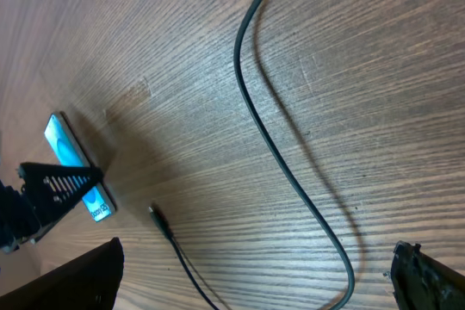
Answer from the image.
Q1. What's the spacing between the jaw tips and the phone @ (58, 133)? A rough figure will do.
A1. About 368mm straight-line.

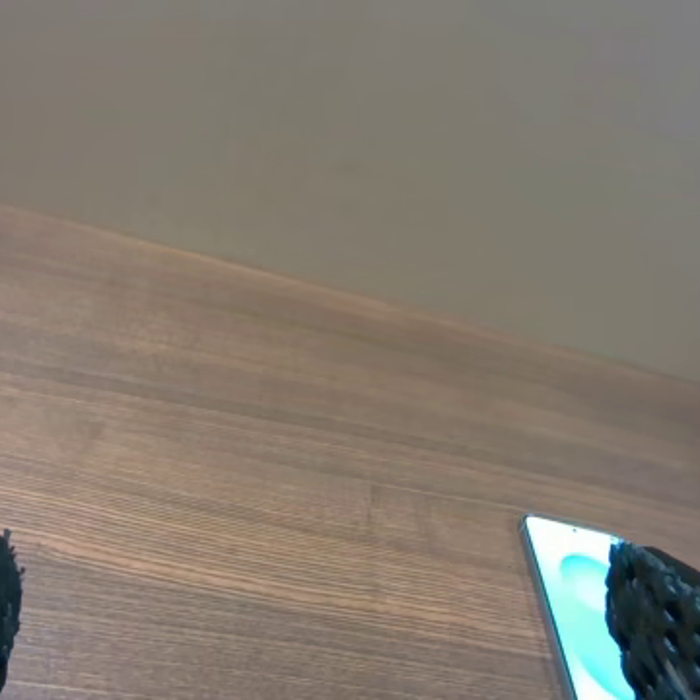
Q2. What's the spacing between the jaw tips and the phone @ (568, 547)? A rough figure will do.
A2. About 332mm straight-line.

